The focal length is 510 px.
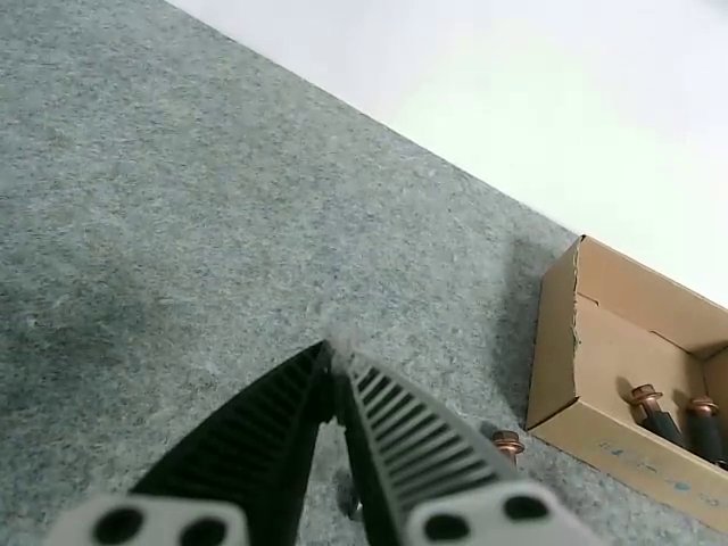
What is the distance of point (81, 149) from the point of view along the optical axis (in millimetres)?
334

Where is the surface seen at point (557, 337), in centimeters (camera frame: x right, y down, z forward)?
(12.7, 4.3, 33.8)

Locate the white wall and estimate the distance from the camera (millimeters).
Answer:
(512, 92), 418 millimeters

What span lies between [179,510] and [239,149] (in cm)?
34.3

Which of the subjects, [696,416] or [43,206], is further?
[696,416]

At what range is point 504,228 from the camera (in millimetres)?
439

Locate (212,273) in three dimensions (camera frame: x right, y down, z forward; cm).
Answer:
(-9.2, 0.1, 31.0)

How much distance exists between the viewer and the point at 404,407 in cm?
10.4

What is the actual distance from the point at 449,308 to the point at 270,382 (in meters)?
0.260

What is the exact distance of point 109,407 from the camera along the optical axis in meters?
0.244

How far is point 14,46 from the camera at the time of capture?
37.0 centimetres

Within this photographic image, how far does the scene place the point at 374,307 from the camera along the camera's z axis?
0.337 meters

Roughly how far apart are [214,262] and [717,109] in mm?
372

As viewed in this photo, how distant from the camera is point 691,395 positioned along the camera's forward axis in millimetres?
388

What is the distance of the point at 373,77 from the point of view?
45.2cm

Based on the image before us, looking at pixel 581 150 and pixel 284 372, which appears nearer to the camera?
pixel 284 372

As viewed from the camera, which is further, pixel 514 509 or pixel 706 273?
pixel 706 273

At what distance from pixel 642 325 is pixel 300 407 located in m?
0.385
